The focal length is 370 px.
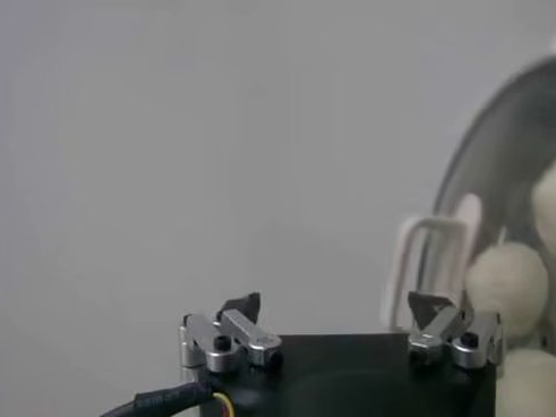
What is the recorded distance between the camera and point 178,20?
588 mm

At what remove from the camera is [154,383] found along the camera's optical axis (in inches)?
24.56

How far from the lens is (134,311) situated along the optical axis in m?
0.623

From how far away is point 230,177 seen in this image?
0.588 m

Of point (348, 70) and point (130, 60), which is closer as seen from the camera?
point (348, 70)

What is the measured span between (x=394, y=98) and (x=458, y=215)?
281 millimetres

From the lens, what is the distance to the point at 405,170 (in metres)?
0.549

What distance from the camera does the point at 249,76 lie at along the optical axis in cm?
57.2

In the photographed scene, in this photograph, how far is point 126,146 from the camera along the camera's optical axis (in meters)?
0.611

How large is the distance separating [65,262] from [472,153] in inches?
24.46

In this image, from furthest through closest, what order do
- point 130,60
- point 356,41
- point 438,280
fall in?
point 130,60
point 356,41
point 438,280

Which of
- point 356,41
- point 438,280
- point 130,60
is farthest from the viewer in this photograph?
point 130,60

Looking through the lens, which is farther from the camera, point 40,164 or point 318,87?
point 40,164

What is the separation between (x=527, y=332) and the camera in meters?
0.267

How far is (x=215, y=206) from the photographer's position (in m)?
0.595

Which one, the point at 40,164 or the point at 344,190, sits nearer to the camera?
the point at 344,190

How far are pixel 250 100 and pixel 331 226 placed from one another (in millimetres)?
228

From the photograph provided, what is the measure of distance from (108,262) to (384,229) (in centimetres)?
44.4

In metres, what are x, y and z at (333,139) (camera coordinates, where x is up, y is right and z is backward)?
(0.103, 0.085, -0.558)

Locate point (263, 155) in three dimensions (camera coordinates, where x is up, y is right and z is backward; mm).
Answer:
(81, -21, -577)

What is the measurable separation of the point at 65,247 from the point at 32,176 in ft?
0.410

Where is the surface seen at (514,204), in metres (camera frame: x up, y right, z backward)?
(0.003, 0.198, -0.292)

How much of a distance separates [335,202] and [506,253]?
0.304 meters
